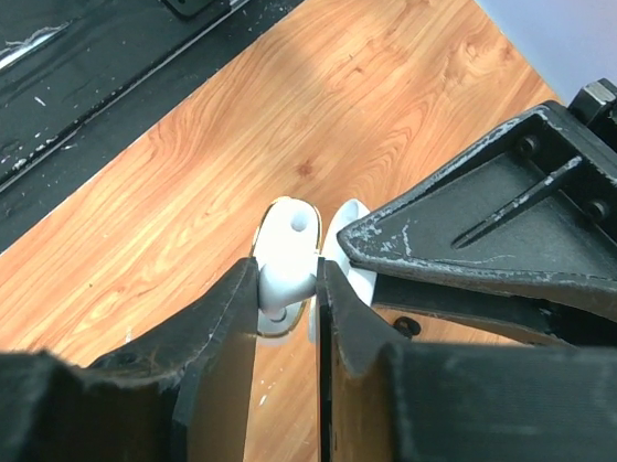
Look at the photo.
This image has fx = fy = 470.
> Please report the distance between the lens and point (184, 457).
2.5 inches.
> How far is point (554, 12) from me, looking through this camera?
24.0 inches.
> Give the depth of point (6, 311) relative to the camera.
12.2 inches.
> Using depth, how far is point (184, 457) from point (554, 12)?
28.1 inches.
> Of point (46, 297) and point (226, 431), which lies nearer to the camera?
Point (226, 431).
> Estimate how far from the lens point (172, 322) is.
3.7 inches.
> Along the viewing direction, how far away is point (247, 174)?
15.9 inches.
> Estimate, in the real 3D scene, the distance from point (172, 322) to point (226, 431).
0.9 inches.
